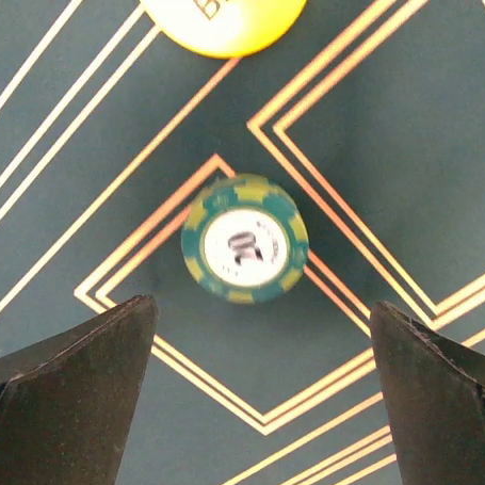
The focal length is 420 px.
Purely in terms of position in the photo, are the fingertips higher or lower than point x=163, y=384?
Higher.
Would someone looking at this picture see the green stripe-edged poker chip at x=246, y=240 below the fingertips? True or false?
False.
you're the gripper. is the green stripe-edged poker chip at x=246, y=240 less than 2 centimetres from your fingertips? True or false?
False.
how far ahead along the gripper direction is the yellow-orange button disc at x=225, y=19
Approx. 4.0 centimetres.
